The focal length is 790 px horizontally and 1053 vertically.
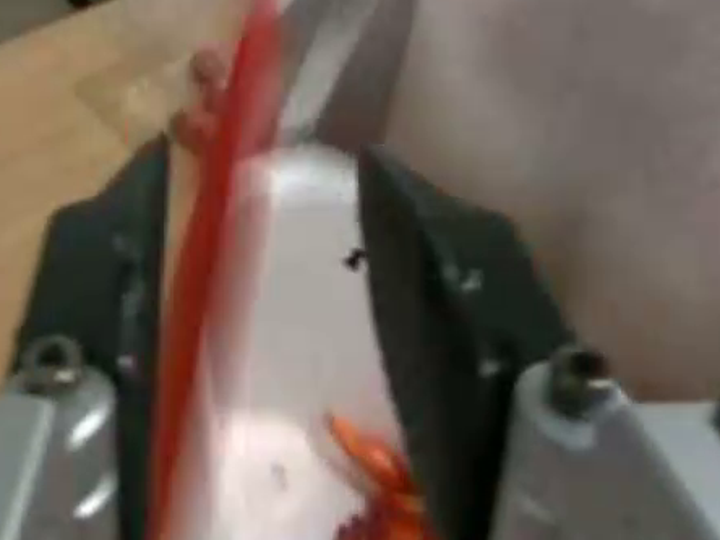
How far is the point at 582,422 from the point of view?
8.7cm

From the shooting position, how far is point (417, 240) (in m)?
0.11

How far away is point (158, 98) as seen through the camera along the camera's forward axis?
2.021 feet

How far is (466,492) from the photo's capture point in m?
0.10

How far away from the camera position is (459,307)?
99 millimetres
